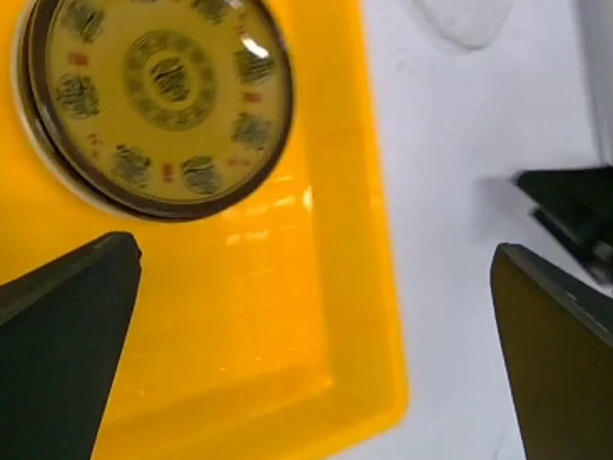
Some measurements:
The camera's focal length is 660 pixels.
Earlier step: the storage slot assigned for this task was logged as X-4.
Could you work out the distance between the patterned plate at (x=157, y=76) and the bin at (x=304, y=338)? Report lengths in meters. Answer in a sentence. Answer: Going straight from the patterned plate at (x=157, y=76) to the bin at (x=304, y=338) covers 0.198 m.
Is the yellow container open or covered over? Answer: It is open, with no lid over it.
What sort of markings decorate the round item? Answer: Dark character-like motifs arranged in a ring, with small red marks between them
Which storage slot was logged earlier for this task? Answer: The storage slot logged earlier was X-4.
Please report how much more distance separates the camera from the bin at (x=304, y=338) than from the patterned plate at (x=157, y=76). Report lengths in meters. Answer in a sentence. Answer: Subtracting the depth of the patterned plate at (x=157, y=76) from that of the bin at (x=304, y=338) gives 0.098 m.
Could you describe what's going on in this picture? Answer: A bright yellow-orange plastic tray or bin sits on a pale surface, with a round, dark-rimmed, plate-like item in its upper left part. Two dark gripper fingers reach in from the left and right edges. A blurry black object is at the right, and part of a clear or whitish item shows near the top.
